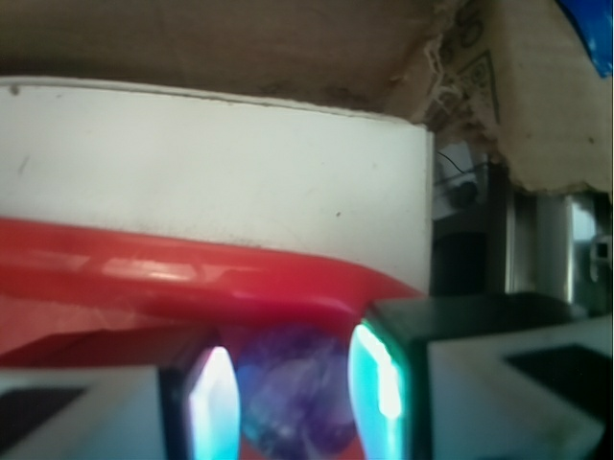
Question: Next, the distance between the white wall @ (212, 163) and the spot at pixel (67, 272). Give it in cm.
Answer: 4cm or so.

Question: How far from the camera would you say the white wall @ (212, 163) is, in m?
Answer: 0.09m or so.

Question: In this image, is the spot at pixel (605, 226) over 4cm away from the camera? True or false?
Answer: true

